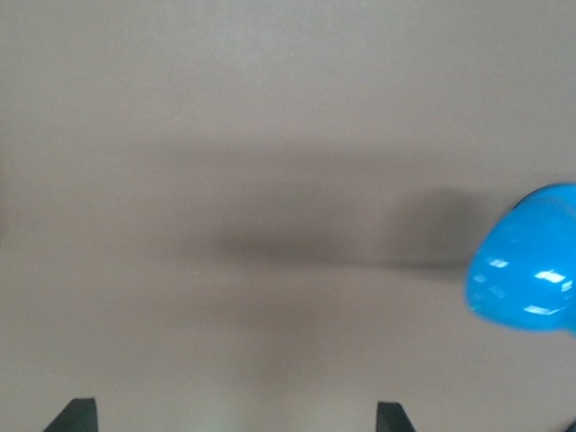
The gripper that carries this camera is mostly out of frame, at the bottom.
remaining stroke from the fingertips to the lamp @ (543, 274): 0.175 metres
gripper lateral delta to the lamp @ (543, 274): right: 0.207 metres
